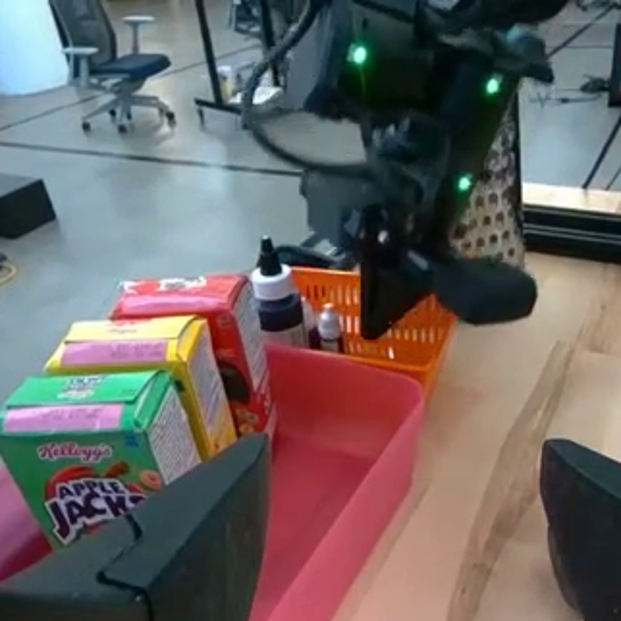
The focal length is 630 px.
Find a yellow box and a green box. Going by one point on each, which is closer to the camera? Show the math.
Yellow box: at (159, 344), depth ≈ 30.5 cm
Green box: at (89, 434), depth ≈ 26.6 cm
Comparison: 26.6 < 30.5
Answer: green box
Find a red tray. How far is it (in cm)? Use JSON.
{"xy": [348, 404], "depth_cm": 39.7}
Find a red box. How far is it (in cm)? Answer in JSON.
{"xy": [215, 297], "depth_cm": 34.5}
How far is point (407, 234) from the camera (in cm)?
39.7
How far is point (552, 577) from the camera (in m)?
0.324
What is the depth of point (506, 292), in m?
0.369
